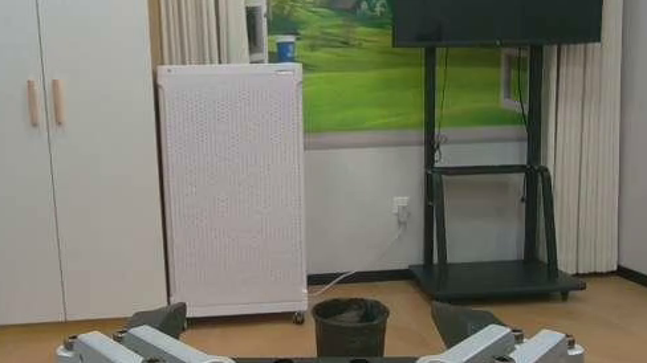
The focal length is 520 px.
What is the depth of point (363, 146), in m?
2.569
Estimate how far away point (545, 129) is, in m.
2.552
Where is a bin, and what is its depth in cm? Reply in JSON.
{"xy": [350, 326], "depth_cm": 145.8}
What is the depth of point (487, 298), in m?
2.349
